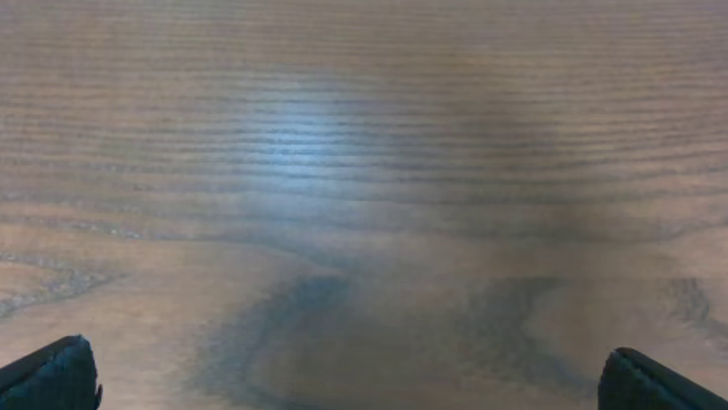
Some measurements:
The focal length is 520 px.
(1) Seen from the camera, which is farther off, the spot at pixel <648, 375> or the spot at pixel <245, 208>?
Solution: The spot at pixel <245, 208>.
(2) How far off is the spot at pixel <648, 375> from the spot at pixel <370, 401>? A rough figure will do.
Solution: 10 cm.
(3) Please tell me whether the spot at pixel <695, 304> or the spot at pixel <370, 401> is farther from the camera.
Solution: The spot at pixel <695, 304>.
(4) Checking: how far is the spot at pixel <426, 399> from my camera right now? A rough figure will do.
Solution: 17 cm.
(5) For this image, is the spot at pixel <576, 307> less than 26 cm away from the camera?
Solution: Yes.
